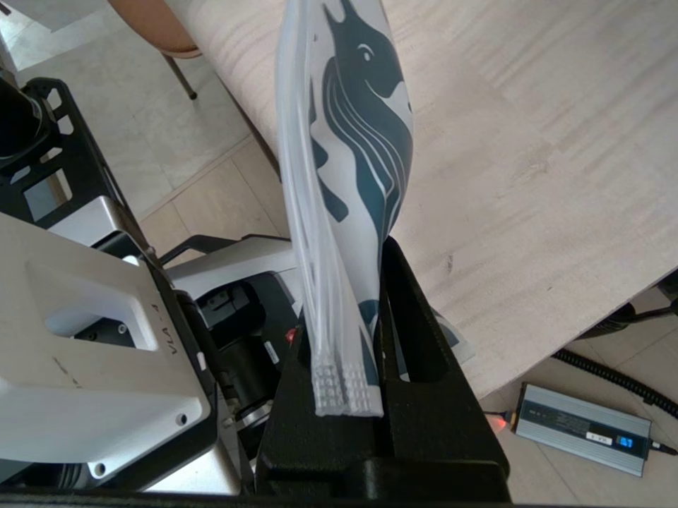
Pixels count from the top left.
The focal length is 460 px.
Find a power adapter and give the pixel.
[580, 427]
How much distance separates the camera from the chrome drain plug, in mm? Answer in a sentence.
I don't see the chrome drain plug anywhere in the frame.
Let me know the depth of the spot at [169, 401]. Measure in mm. Answer in a sentence.
Its depth is about 399 mm.
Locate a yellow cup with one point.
I can't find the yellow cup in this picture.
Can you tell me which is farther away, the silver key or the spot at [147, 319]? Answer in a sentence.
There isn't a silver key in this view.
